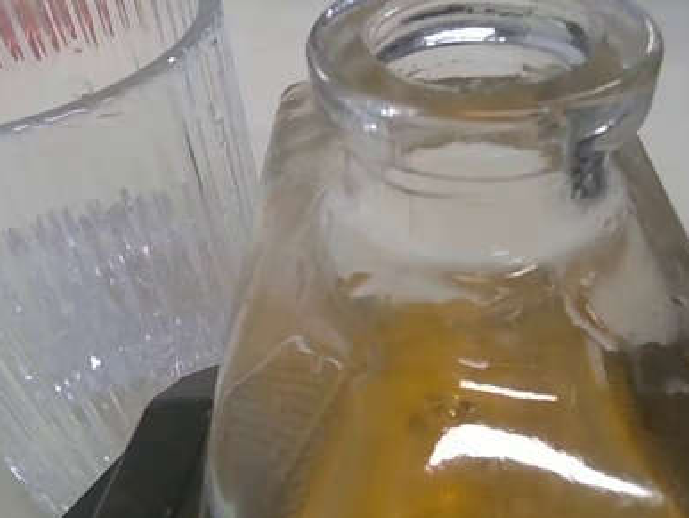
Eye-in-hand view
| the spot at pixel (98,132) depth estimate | 0.098 meters. |
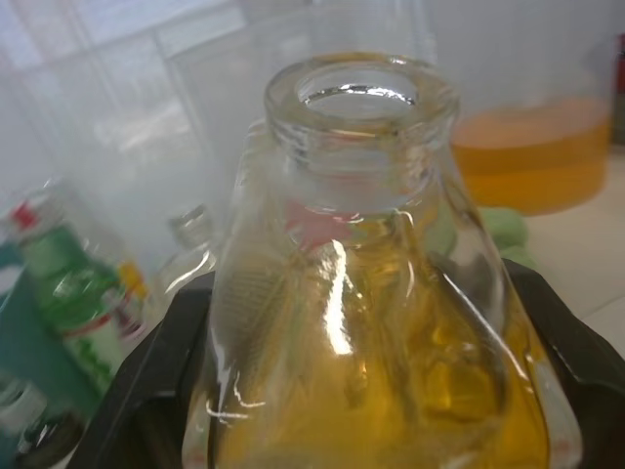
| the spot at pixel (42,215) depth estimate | 0.264 meters. |
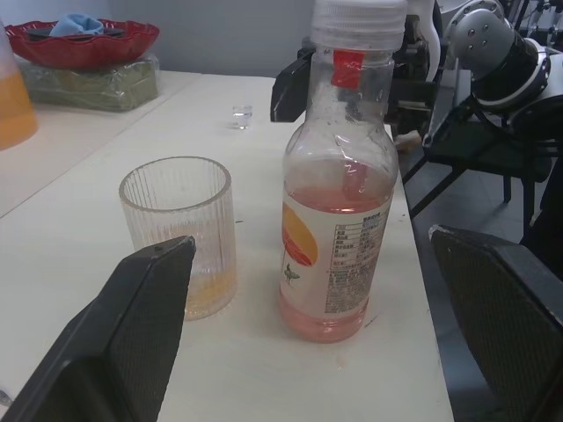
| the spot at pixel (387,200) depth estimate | 0.182 meters. |
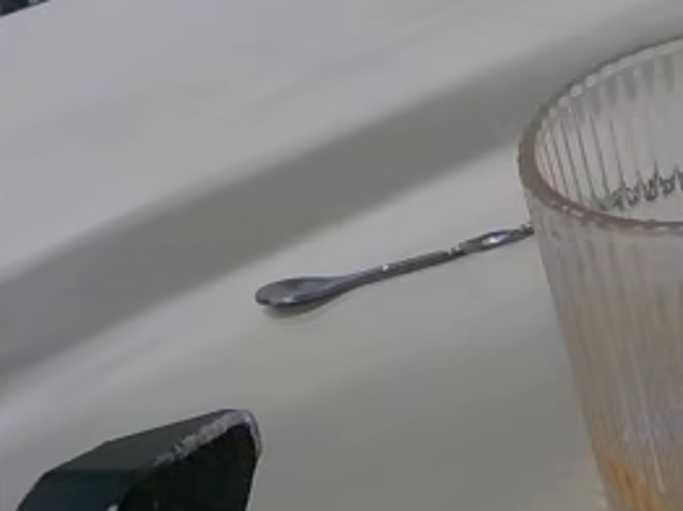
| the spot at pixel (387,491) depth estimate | 0.256 meters. |
